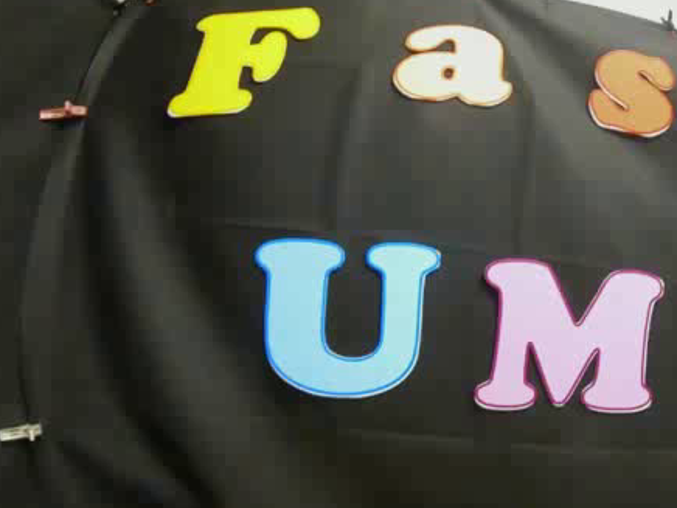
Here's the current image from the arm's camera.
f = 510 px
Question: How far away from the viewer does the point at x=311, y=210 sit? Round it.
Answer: From where the picture was taken, the point at x=311, y=210 is about 38 inches away.

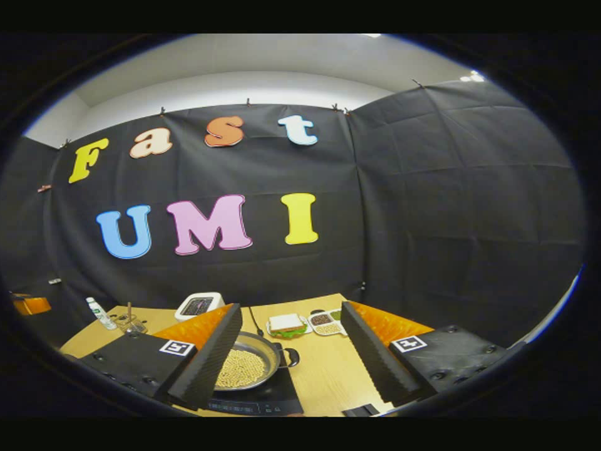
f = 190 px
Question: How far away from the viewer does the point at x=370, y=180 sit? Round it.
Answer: From where the picture was taken, the point at x=370, y=180 is about 35 inches away.

